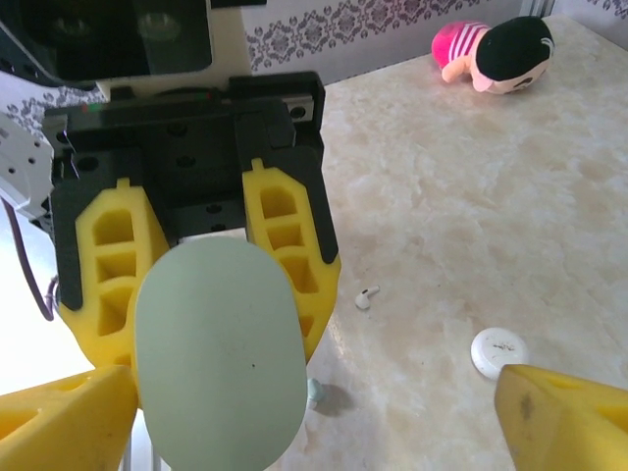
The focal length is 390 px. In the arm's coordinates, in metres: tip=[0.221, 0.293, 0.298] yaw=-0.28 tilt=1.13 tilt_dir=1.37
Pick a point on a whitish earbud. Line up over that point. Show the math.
Whitish earbud: pixel (365, 296)
Spot straight below the gripper: (316, 385)
Gap right in the picture ≈ 0.011 m
Gap up in the picture ≈ 0.180 m
Picture right, in the arm's axes = (cos(yaw), sin(yaw)) = (cos(-0.28), sin(-0.28)) = (0.961, -0.276)
Picture up, in the arm's axes = (-sin(yaw), cos(yaw)) = (0.276, 0.961)
Move = gap right * picture right + gap up * picture up = 0.011 * (0.961, -0.276) + 0.180 * (0.276, 0.961) = (0.060, 0.170) m
Goal = tip + move = (0.221, 0.293) + (0.060, 0.170) = (0.281, 0.463) m
Length of the move = sqrt(0.060^2 + 0.170^2) = 0.180 m
Lined up before the move (within 0.02 m)? 0.180 >= 0.02, so no
